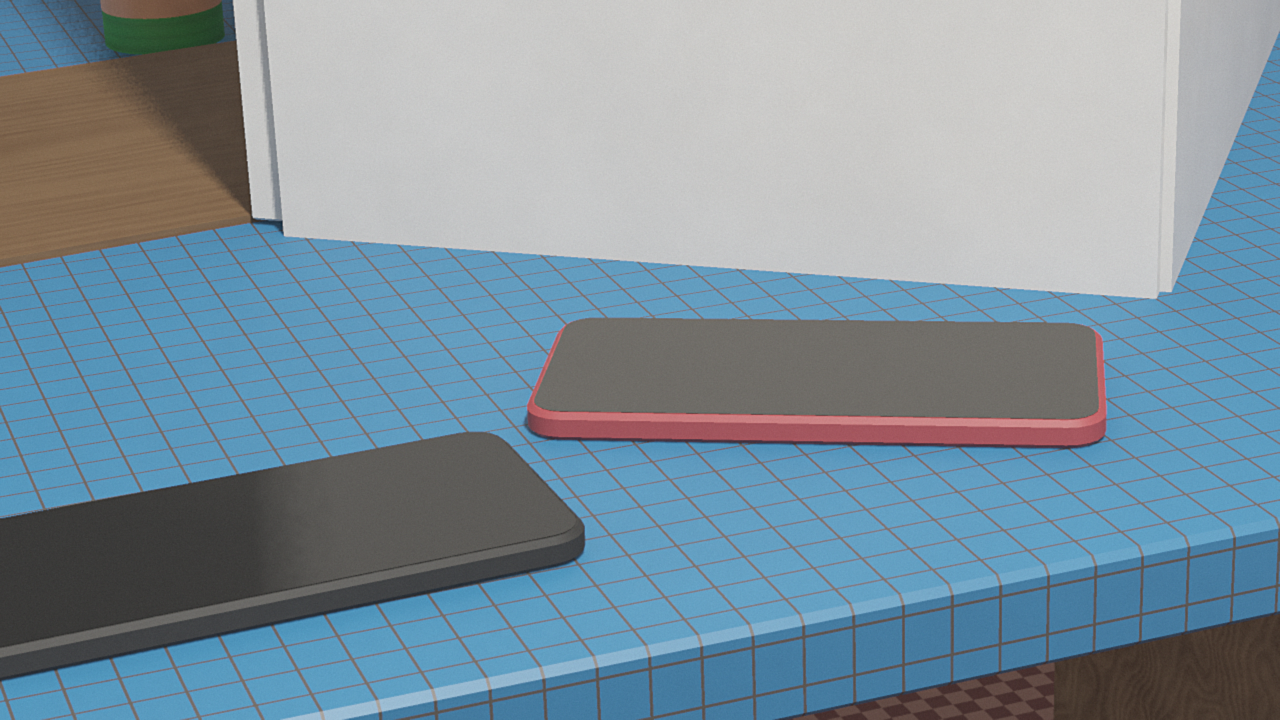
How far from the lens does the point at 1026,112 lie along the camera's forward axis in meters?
0.858

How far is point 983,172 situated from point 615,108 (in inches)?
4.59

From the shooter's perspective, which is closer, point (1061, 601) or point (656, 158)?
point (1061, 601)

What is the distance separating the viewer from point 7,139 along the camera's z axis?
1055mm

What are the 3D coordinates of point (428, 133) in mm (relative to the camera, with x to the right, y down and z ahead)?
(-67, -72, 920)

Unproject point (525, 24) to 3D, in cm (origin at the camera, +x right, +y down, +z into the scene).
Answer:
(-3.6, -10.4, 89.7)

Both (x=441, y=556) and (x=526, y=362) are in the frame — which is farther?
(x=526, y=362)

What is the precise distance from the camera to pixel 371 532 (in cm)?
71.1

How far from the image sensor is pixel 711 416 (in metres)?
0.774

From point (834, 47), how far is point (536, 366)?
0.135 meters

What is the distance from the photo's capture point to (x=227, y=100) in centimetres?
109.2

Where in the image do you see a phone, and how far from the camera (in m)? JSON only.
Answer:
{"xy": [823, 382], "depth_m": 0.792}

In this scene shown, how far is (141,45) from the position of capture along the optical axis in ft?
3.830

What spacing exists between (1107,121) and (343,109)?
0.803 ft

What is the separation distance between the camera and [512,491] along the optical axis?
28.78 inches

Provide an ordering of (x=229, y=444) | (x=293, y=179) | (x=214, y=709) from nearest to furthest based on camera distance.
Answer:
(x=214, y=709) < (x=229, y=444) < (x=293, y=179)

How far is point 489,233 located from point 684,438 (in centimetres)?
17.4

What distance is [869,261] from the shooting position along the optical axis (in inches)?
35.05
